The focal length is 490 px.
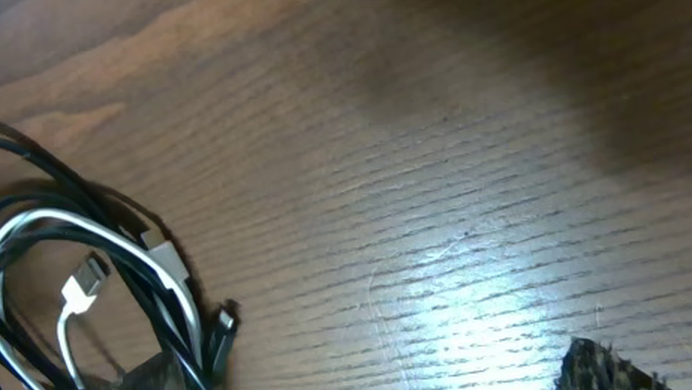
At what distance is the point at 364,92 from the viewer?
0.149 m

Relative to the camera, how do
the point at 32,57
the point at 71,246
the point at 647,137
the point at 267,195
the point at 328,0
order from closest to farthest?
the point at 647,137, the point at 328,0, the point at 267,195, the point at 32,57, the point at 71,246

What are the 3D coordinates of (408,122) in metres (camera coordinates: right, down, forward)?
(0.019, -0.022, 0.146)

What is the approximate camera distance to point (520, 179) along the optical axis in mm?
138

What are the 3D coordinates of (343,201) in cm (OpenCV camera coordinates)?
(0.0, 0.2, 16.1)

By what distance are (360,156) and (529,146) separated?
5.1cm

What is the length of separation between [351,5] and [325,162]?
4.8 cm

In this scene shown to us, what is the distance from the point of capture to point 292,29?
153mm

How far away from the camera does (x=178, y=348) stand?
0.193 meters

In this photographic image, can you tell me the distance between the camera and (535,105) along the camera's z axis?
13.2 centimetres

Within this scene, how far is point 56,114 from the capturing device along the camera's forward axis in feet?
0.649

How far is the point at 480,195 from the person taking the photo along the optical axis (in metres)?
0.144

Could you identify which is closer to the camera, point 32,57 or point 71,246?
point 32,57

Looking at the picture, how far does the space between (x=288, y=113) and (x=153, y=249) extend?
7.9cm

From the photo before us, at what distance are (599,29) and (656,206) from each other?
49mm

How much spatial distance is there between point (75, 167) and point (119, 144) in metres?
0.027

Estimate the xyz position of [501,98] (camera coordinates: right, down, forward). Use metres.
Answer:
(0.043, -0.027, 0.135)

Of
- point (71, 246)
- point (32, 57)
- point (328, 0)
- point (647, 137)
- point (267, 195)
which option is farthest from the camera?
point (71, 246)

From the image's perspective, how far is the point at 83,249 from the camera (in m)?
0.213

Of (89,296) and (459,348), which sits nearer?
(459,348)

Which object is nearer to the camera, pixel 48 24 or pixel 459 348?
pixel 459 348

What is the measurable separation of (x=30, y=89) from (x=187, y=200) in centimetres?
8.1

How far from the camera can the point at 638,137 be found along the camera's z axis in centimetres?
12.5
